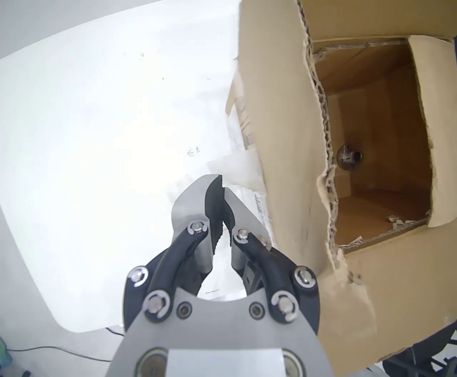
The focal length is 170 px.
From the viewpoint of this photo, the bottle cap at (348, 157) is 0.333 meters away.
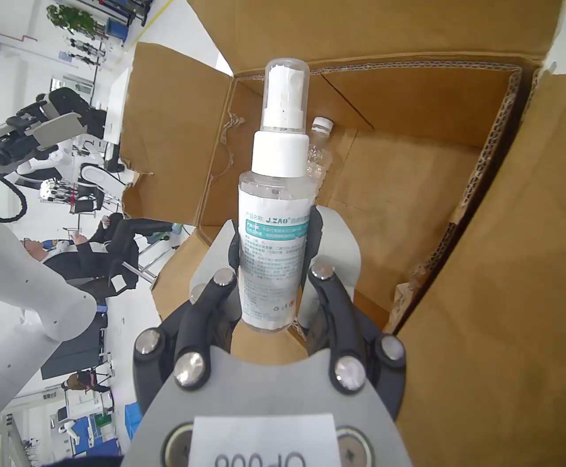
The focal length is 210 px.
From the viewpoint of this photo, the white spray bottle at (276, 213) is 0.102 meters away.
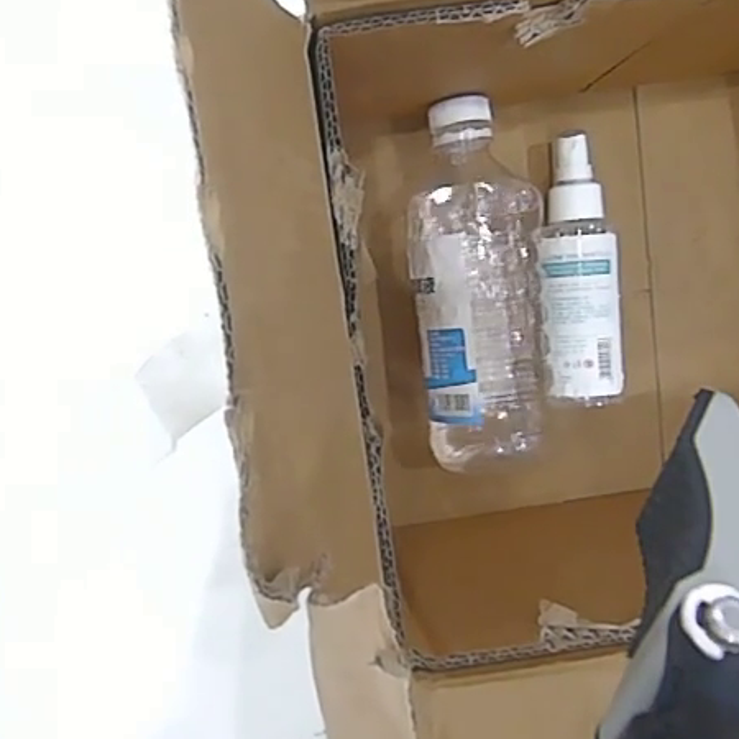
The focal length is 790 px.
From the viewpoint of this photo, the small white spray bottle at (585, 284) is 0.390 meters away.
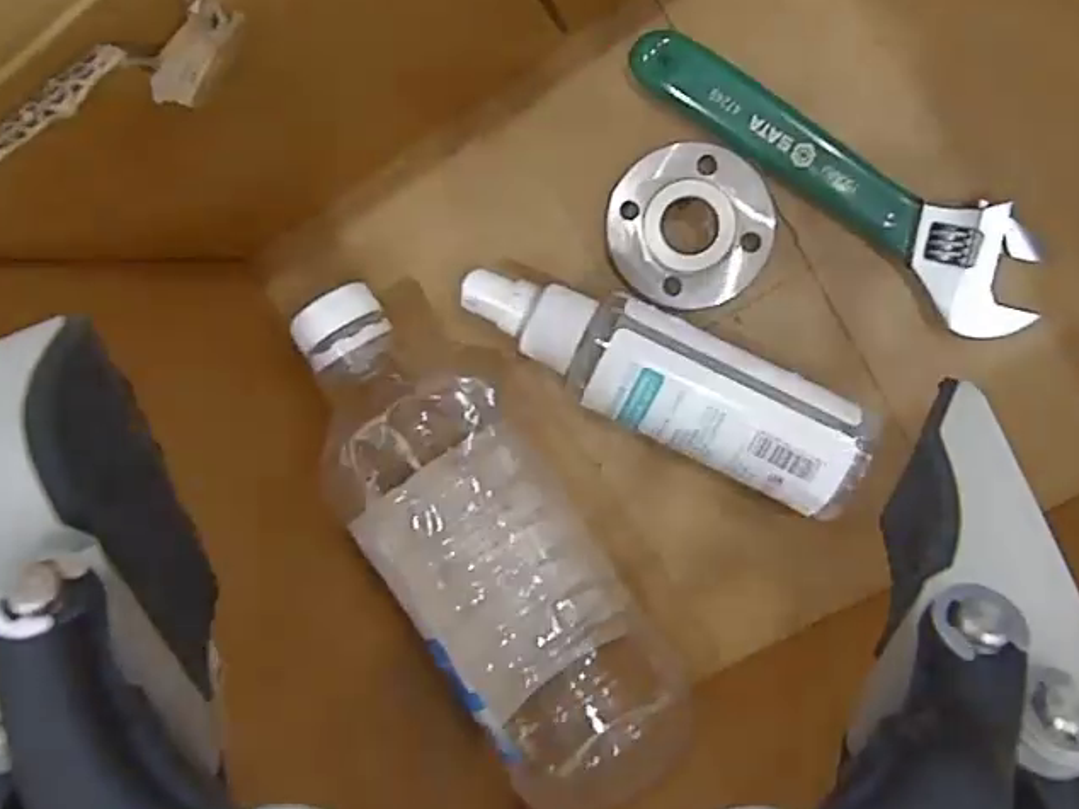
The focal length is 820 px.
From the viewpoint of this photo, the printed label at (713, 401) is 0.250 meters away.
